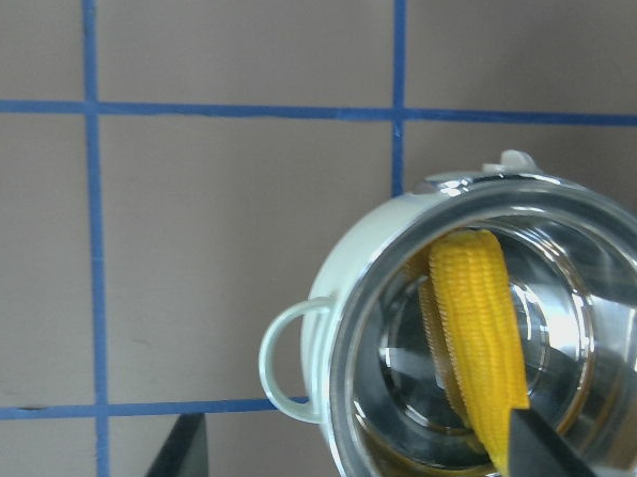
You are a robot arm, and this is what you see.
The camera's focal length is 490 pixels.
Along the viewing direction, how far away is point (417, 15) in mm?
405 mm

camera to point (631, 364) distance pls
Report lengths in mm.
336 mm

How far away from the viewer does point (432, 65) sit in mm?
408 mm

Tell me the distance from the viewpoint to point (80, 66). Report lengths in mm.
380 mm

